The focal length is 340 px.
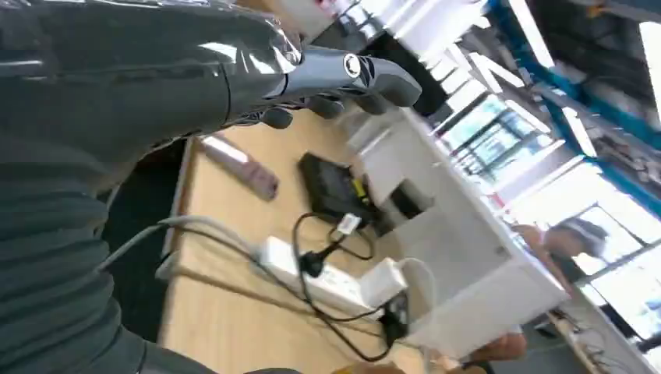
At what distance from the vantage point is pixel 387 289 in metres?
0.50

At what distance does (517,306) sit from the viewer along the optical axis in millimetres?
540

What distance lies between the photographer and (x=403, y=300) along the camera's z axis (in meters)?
0.63

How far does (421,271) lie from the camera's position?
0.82 m
